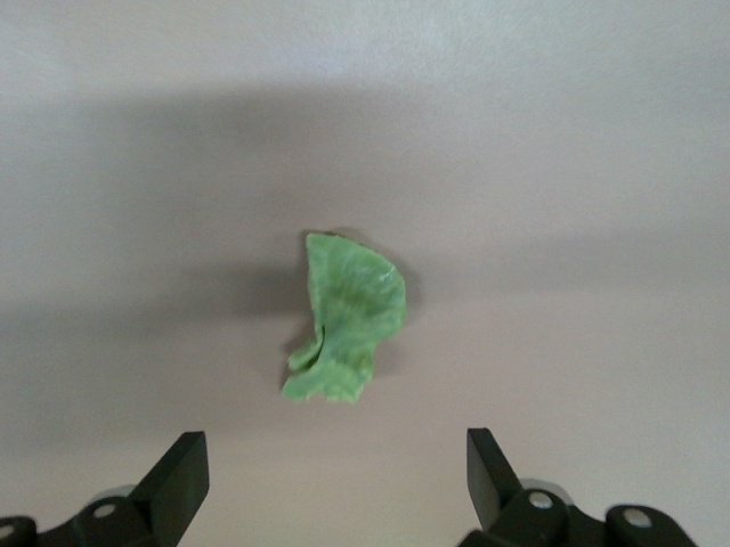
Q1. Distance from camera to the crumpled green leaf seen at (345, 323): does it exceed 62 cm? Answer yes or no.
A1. No.

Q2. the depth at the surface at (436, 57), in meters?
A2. 0.230 m, roughly.

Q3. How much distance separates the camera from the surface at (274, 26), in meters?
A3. Close to 0.222 m.

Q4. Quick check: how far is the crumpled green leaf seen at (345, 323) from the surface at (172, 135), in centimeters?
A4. Around 15.2 cm.

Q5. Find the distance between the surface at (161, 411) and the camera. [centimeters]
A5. 32.7 cm from the camera.

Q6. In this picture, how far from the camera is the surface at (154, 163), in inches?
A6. Looks like 9.8 in.

